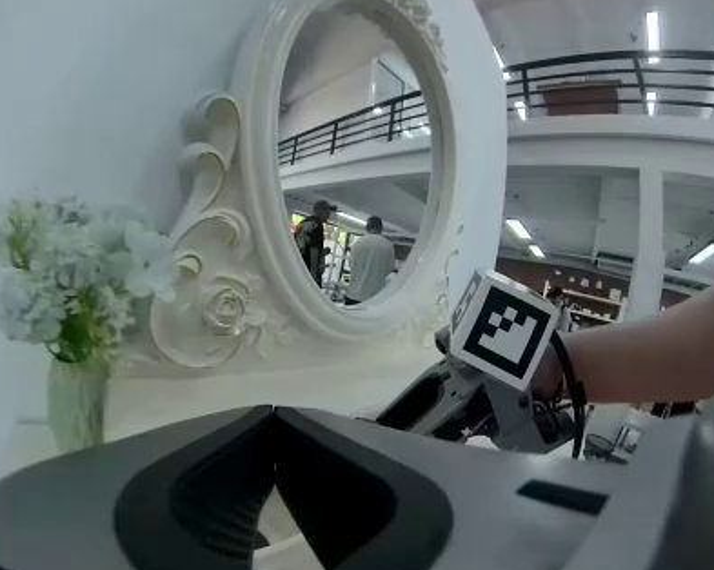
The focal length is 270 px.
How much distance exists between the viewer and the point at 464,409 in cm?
21.0

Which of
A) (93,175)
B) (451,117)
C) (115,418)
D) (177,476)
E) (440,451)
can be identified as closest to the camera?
(177,476)

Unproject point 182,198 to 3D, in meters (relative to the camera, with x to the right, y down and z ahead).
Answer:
(-0.197, -0.102, 0.265)

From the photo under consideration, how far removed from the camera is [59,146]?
0.497 feet

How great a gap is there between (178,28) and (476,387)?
1.581 ft

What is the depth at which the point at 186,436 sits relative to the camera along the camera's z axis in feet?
0.231

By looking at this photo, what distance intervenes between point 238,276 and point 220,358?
0.103 metres

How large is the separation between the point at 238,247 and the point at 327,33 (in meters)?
0.378

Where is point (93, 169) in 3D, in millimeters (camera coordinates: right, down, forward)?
(-265, -124, 186)

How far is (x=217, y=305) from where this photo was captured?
0.265 m

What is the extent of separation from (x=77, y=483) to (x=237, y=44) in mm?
438

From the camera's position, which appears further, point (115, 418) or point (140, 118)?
point (140, 118)

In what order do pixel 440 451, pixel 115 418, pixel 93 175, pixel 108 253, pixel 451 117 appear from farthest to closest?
pixel 451 117 > pixel 93 175 > pixel 115 418 > pixel 108 253 > pixel 440 451

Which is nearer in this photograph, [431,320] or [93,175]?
[93,175]

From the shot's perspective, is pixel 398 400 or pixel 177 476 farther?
pixel 398 400

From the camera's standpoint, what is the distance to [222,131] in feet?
0.788

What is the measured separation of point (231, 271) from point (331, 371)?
24.3 centimetres

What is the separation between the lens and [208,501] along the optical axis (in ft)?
0.194

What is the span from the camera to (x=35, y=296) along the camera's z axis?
3.08 inches

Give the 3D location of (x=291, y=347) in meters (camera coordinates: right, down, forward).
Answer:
(-0.090, 0.091, 0.381)

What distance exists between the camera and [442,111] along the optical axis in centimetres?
58.5

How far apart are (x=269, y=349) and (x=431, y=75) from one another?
65.0 cm

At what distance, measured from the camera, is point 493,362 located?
0.199 metres
